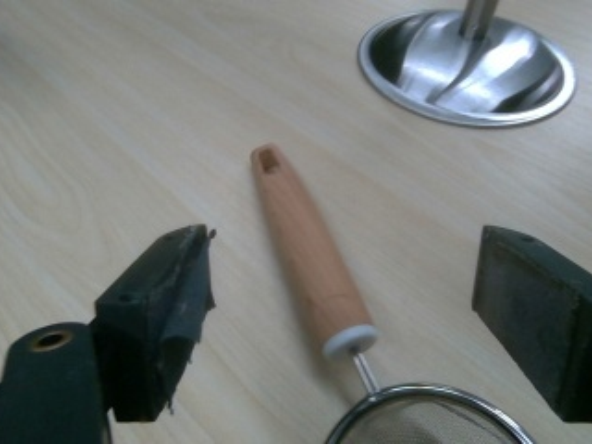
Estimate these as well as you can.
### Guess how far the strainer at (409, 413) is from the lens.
Approx. 14.0 cm

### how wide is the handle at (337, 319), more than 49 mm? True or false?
False

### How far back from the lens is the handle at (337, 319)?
Approx. 14.3 cm

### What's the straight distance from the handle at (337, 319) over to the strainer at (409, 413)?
Approx. 4.1 cm

